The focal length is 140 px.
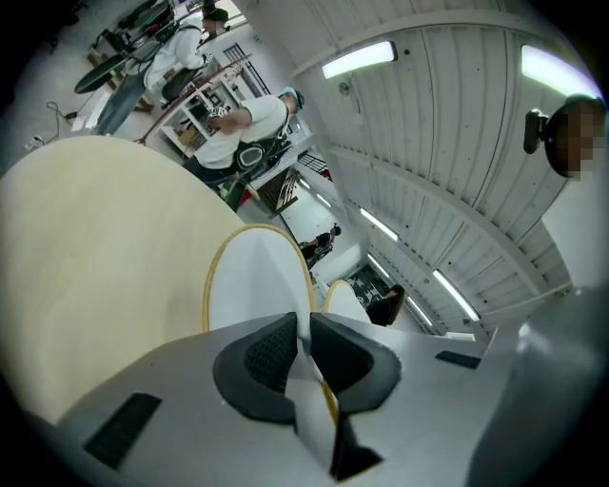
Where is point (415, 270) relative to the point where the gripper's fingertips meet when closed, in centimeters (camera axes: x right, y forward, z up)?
(317.7, 349.6, -77.5)

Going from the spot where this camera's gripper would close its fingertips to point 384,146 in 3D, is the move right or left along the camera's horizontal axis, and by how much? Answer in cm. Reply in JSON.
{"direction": "right", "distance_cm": 131.4}

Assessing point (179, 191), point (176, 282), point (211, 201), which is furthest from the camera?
point (211, 201)

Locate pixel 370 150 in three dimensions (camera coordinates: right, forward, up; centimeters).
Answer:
(121.4, 234.2, 176.2)

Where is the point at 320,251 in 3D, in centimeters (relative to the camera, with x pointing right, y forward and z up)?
(27.0, 294.5, -18.7)

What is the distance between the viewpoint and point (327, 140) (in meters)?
3.268

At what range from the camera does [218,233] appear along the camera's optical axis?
53.2 cm

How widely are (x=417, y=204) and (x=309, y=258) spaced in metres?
2.340

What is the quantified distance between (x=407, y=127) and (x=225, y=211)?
2.363 metres

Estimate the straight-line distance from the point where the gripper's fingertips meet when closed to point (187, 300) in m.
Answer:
0.313

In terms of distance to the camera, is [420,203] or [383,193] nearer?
[420,203]

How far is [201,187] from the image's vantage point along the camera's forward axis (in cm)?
59.2

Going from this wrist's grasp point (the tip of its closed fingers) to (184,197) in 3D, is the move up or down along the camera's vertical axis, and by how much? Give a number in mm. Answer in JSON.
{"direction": "up", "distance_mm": 224}

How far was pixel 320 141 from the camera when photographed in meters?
3.227

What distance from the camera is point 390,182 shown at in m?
2.518

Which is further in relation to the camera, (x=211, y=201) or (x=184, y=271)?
(x=211, y=201)

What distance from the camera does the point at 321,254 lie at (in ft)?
9.886

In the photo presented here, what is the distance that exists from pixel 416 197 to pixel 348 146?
6.099 feet

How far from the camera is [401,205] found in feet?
8.864

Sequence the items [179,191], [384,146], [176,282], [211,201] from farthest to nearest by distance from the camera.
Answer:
[384,146]
[211,201]
[179,191]
[176,282]

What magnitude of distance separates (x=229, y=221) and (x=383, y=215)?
3.874 metres

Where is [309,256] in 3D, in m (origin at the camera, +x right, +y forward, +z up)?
(0.053, 2.918, -0.283)

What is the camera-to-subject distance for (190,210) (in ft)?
1.432

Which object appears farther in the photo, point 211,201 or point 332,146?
point 332,146

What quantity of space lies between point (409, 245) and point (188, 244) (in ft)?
13.837

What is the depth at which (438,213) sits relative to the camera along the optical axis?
1.863 meters

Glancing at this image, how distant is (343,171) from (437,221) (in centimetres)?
285.5
